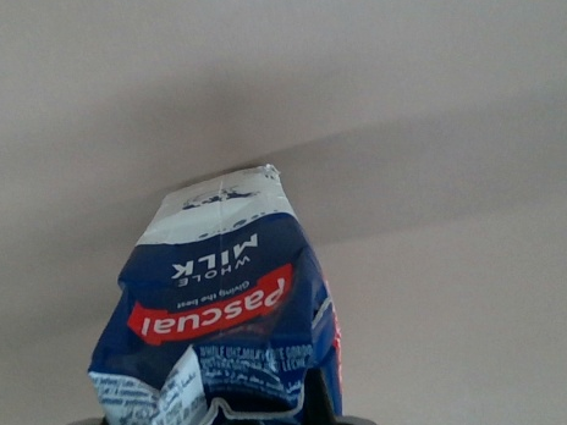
<question>Looking at this photo, what's the depth of point (544,111)? Reply in plain English.</question>
<answer>Estimated at 0.328 m.</answer>
<question>Point (154,186) to point (174,114), how far? Reply in plain English.</question>
<answer>Straight line: 0.055 m.</answer>
<question>How far into the scene is point (174,114), counting from the camera? Reply in plain English.</question>
<answer>Its depth is about 0.319 m.</answer>
<question>Find the distance between point (256,38) and point (133,342). Reply in plain English.</question>
<answer>About 0.229 m apart.</answer>
